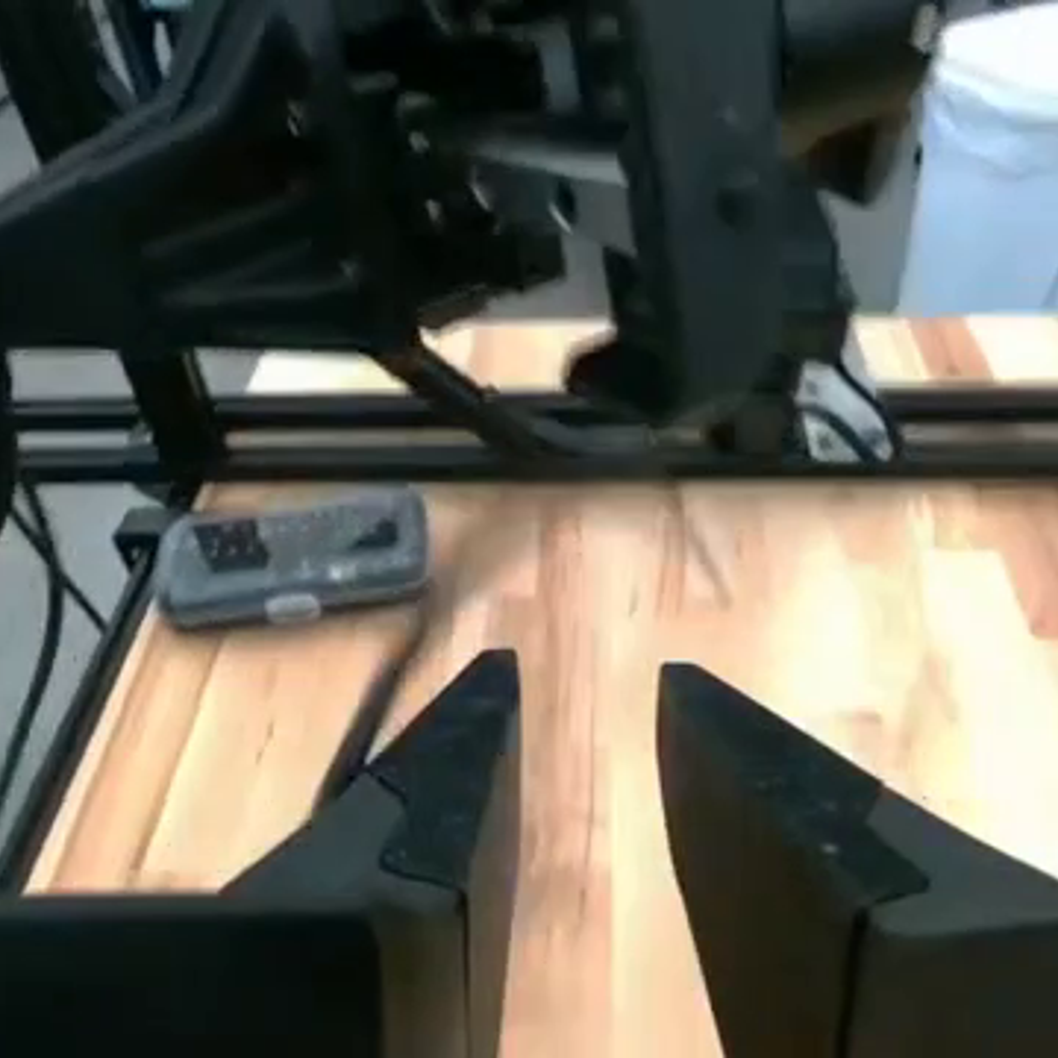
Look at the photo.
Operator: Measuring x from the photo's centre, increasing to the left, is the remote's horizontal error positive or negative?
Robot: positive
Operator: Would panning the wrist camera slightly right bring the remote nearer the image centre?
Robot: no
